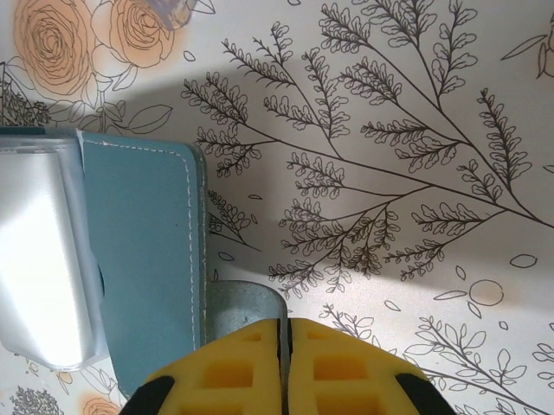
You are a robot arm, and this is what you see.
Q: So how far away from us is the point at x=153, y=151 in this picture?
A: 8.6 centimeters.
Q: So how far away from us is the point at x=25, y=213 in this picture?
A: 11.9 centimeters.
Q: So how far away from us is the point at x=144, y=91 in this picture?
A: 11.9 centimeters.
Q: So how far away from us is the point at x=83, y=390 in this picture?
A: 18.5 centimeters.
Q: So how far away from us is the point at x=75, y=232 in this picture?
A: 11.8 centimeters.
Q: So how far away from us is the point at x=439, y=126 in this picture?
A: 9.2 centimeters.
